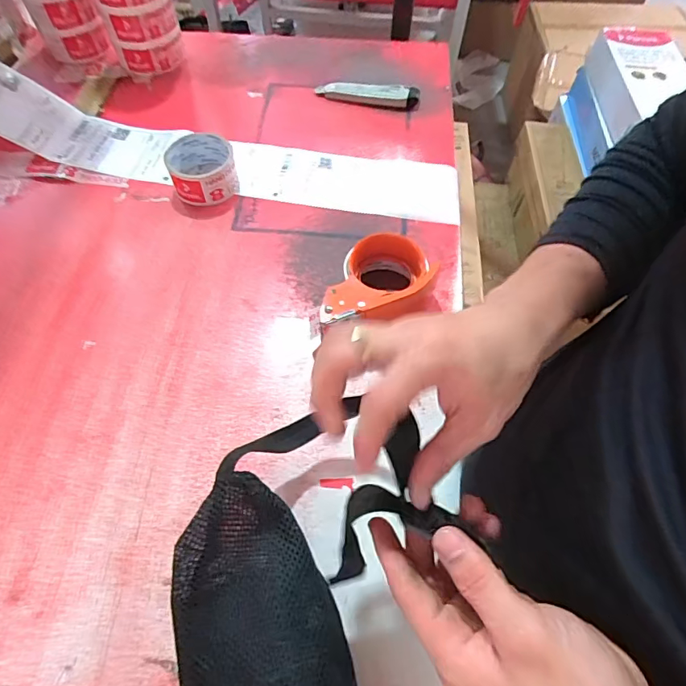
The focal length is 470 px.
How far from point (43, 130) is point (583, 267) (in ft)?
2.28

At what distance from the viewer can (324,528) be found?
0.41 metres

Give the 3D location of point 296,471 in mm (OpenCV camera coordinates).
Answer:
(-44, 121, 439)

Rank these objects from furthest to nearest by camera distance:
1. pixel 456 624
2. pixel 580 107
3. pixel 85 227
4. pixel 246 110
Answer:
1. pixel 580 107
2. pixel 246 110
3. pixel 85 227
4. pixel 456 624

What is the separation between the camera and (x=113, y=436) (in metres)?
0.46

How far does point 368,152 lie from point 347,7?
4.149 feet

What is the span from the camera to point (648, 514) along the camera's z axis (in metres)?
0.21

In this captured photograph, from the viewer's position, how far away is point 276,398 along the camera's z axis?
476 mm

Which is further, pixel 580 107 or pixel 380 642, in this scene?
pixel 580 107

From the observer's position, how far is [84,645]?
37.0 cm

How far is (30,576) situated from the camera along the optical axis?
1.292ft

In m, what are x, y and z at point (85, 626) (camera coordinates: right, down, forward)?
(-0.207, 0.229, 0.377)

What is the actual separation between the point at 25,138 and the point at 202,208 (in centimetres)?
25.9

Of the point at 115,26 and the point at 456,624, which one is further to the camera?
the point at 115,26

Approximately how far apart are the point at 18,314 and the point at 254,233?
0.915 ft

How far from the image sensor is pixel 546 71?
57.20 inches

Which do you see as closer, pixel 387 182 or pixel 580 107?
pixel 387 182

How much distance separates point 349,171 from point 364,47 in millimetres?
275

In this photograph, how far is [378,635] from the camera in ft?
1.23

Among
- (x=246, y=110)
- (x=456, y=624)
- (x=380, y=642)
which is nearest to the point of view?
(x=456, y=624)

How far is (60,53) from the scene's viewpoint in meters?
0.74

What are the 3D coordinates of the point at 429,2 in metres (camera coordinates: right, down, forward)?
(0.225, -0.883, 1.213)

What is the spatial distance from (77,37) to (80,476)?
2.205 feet
